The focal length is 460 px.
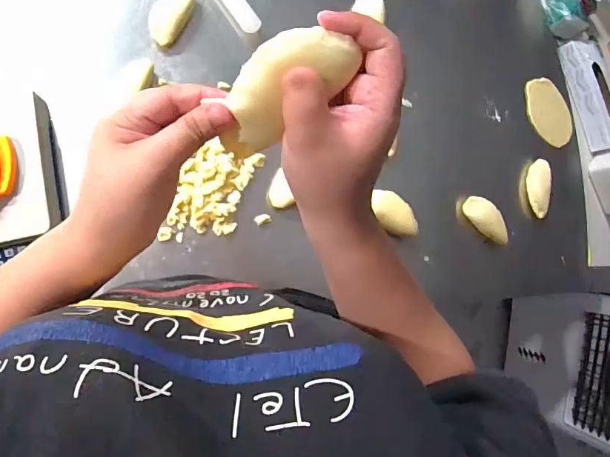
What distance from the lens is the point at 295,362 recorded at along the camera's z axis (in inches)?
8.32

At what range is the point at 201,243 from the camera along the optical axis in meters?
0.51

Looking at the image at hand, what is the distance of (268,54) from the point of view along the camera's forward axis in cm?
21.4

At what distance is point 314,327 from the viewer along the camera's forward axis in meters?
0.24

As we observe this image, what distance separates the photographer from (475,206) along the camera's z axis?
0.62 meters

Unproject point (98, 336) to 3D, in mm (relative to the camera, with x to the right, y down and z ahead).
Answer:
(-91, 48, 183)

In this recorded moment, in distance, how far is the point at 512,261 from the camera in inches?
65.69

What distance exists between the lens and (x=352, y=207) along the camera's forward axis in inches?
9.91

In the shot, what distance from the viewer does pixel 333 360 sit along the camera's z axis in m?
0.21

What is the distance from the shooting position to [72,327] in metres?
0.18

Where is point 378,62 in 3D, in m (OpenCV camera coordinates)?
(0.042, -0.083, 0.218)

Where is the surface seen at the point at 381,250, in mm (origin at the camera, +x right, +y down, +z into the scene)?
(47, 12, 276)

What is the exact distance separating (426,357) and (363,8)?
48.4cm
